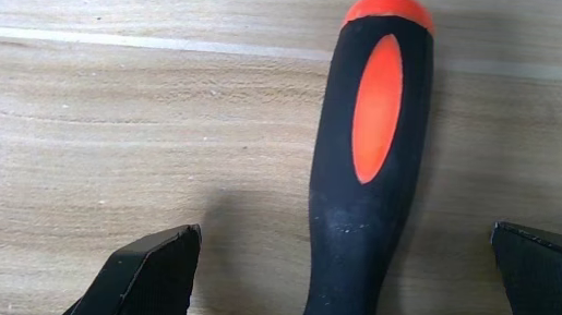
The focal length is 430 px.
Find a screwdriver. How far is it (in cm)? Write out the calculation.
Pixel: (369, 145)
Endpoints: (309, 219), (400, 234)
Size in pixels = sqrt((400 - 309)^2 + (234 - 219)^2) = 92 px
Actual size: about 2.0 cm
Depth = focal length * actual size / size in pixels = 430 * 2.0 / 92 = 9.3 cm
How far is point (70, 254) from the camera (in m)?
0.114
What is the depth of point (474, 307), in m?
0.104
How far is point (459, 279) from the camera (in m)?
0.105
